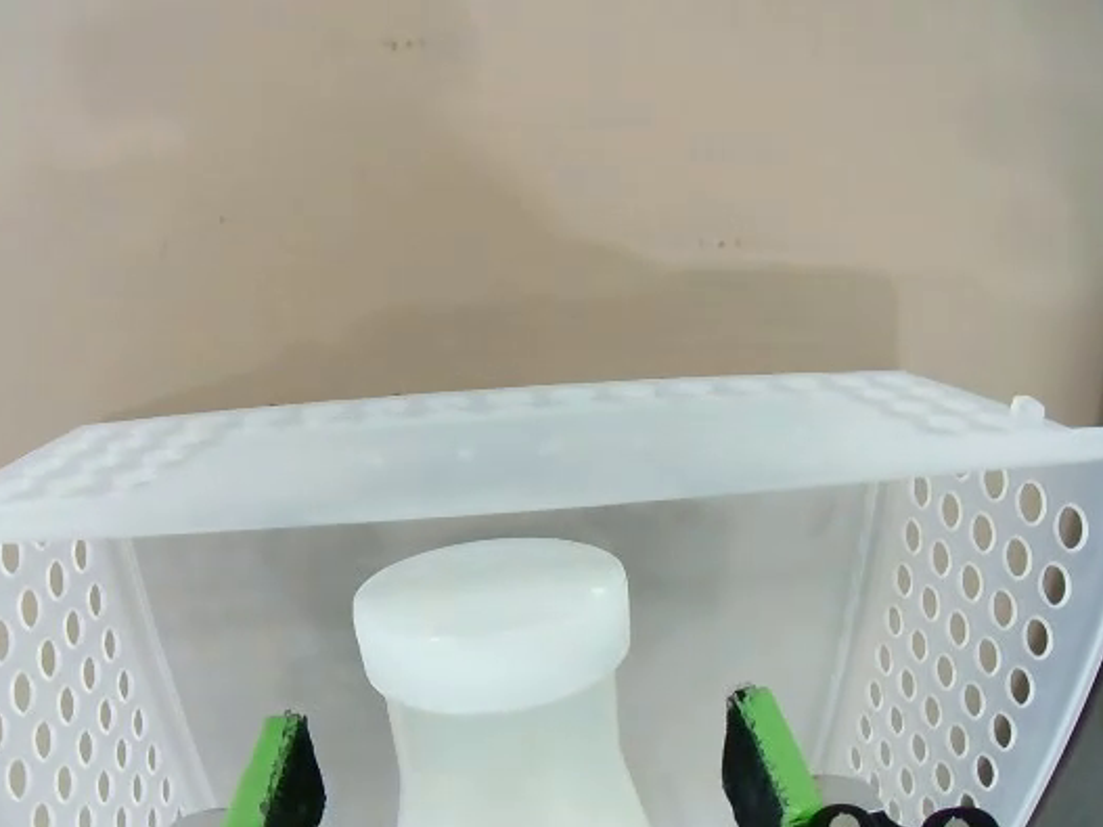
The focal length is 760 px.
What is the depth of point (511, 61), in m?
0.131
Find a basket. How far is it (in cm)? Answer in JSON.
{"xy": [898, 551], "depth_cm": 16.8}
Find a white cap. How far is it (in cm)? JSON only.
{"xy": [499, 624], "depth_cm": 12.6}
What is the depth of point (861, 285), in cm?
15.2
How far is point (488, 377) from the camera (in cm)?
15.7
